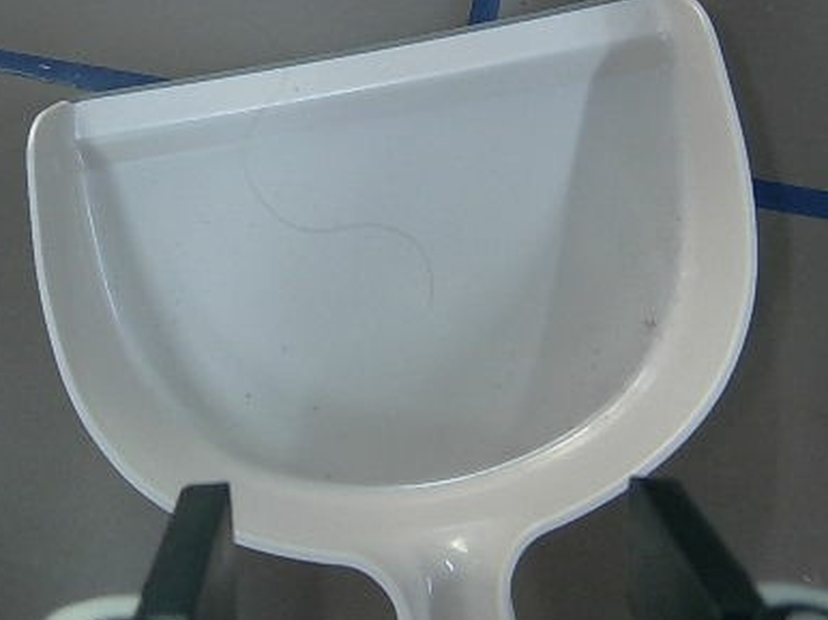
Question: Tell me whether the jaws would still fall short of the dustpan once pushed 300 millimeters along their axis.
Answer: no

